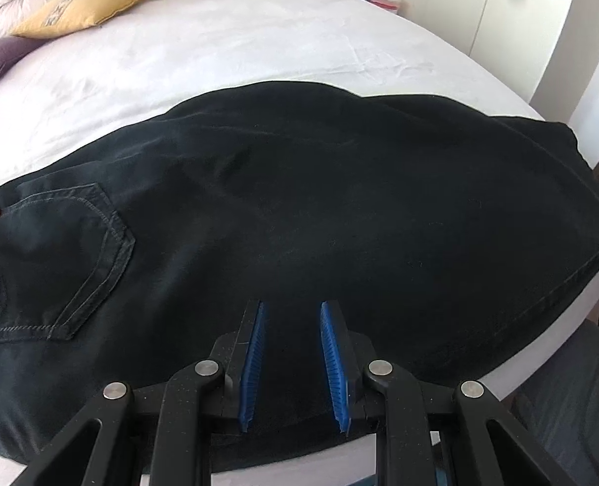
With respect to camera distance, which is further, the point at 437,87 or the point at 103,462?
the point at 437,87

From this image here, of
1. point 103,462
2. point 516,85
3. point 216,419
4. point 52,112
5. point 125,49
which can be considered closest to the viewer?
point 103,462

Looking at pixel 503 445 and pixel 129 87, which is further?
pixel 129 87

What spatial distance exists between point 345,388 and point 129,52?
0.657 metres

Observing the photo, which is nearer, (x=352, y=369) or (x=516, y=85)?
(x=352, y=369)

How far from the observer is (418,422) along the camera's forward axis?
0.052 m

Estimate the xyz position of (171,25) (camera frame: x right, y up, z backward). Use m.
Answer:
(-0.289, 0.498, -0.522)

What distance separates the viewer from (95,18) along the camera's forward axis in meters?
0.507

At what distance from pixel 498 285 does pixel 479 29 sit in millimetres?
1448

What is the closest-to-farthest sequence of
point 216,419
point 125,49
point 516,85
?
point 216,419
point 125,49
point 516,85

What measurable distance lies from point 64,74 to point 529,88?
1522mm

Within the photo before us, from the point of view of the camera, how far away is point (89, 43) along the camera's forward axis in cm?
49.8

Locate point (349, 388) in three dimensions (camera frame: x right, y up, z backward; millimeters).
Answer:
(12, -35, -67)

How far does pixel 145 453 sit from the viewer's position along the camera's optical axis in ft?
0.170

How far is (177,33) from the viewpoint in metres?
0.485

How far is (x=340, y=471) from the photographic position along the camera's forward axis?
4.97 inches

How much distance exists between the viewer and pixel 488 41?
3.097 feet

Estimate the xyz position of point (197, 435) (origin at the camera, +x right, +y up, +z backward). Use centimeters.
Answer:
(-2.0, -3.8, -4.8)

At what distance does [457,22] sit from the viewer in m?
1.049

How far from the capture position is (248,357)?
0.077m

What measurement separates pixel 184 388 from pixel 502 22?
1520 mm

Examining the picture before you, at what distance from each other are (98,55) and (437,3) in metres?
1.564
